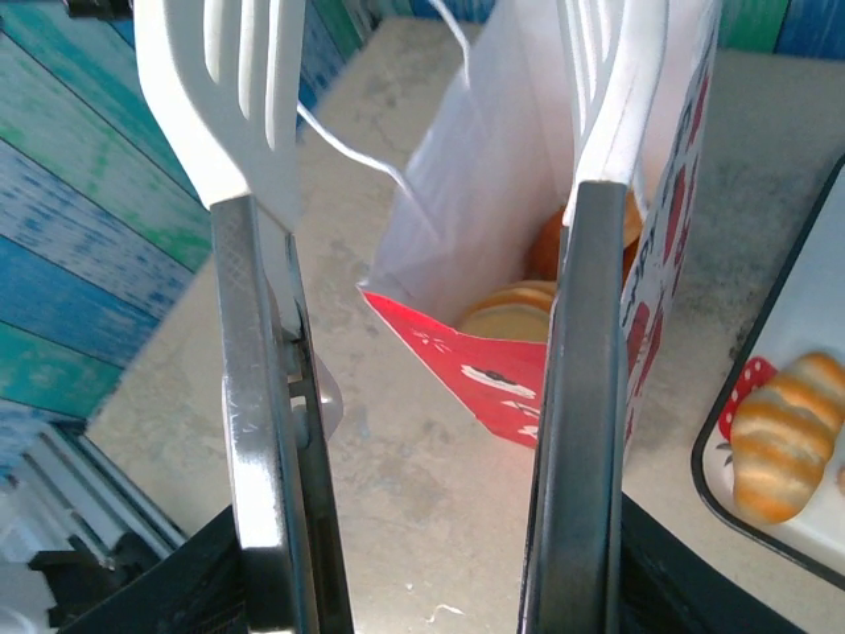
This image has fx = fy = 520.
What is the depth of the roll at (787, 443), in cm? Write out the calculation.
Real size ≈ 10.9 cm
Opposite edges: (787, 365), (787, 519)
Size in the image = 519 - 365 = 154 px
Distance = focal length · real size / size in the image = 520 · 10.9 / 154 = 36.8 cm
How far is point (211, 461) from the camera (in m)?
0.54
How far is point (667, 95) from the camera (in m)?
0.31
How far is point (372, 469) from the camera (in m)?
0.48
